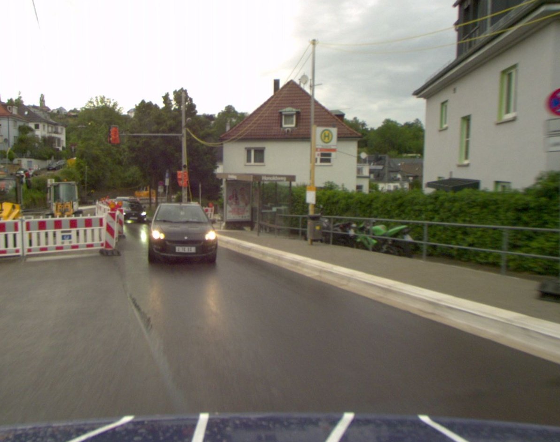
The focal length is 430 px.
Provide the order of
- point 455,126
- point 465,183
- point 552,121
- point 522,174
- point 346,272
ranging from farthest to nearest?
point 455,126
point 465,183
point 522,174
point 346,272
point 552,121

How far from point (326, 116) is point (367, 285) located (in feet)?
91.3

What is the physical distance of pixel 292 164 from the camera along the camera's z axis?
3357cm

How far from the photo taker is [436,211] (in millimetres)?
12691

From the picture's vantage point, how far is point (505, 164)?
1252 cm

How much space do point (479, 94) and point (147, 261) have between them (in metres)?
11.4

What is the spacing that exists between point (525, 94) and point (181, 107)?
2346cm

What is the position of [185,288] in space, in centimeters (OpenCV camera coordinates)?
(-180, 124, 775)

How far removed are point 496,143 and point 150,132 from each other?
2180cm

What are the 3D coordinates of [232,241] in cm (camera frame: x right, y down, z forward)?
(-180, 71, 1504)

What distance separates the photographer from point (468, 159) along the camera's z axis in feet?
52.8

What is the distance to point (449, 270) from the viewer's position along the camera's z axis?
11.8 metres

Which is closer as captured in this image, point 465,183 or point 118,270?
point 118,270

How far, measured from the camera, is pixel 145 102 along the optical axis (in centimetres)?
3036

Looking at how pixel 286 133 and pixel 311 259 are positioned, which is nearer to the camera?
pixel 311 259

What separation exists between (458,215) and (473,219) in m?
0.47

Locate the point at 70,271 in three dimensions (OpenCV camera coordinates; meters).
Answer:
(-4.85, 1.17, 9.16)

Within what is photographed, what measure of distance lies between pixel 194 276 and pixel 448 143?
12.3 metres

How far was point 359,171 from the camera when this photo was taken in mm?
38856

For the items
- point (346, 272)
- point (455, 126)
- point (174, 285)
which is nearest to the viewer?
point (174, 285)

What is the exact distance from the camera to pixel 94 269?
924 centimetres

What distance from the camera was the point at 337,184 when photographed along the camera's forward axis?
33.5m

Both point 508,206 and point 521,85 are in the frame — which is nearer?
point 508,206
